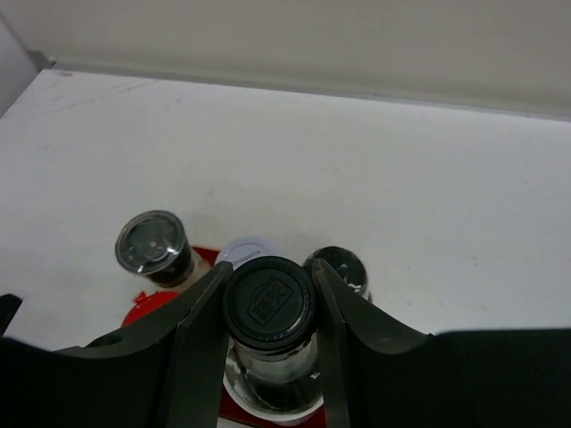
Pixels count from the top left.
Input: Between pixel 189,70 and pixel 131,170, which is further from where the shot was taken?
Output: pixel 189,70
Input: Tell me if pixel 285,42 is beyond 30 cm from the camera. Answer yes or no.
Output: yes
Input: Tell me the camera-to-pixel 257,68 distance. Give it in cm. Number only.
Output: 62.5
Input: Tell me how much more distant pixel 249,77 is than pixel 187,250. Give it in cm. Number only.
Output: 29.9
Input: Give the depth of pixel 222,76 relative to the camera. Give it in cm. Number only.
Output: 64.6
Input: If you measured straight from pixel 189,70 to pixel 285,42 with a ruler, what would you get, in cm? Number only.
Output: 19.4
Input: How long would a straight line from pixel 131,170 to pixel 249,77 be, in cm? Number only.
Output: 25.1
